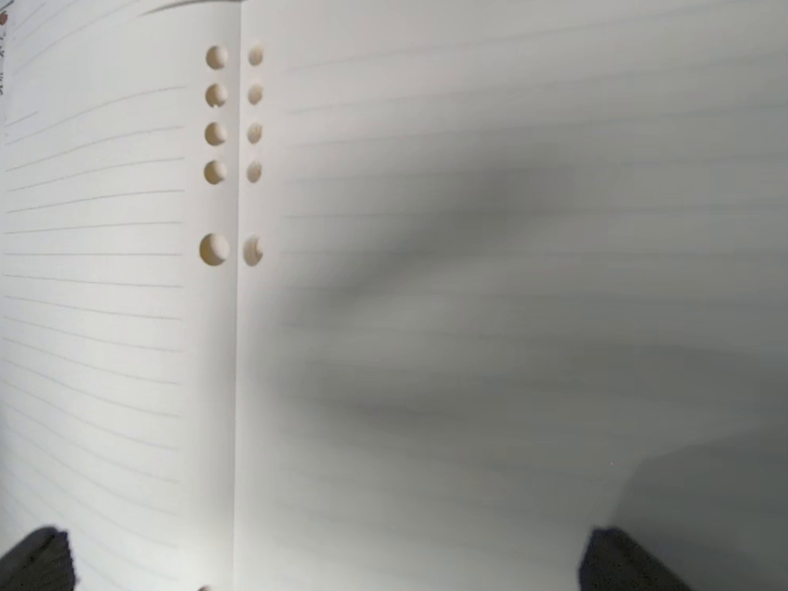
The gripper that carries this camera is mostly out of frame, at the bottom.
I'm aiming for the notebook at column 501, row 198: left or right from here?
right

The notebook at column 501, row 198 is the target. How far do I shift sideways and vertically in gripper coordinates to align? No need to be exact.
right: 4cm, up: 5cm

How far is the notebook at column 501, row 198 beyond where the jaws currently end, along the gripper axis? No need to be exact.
approx. 5cm

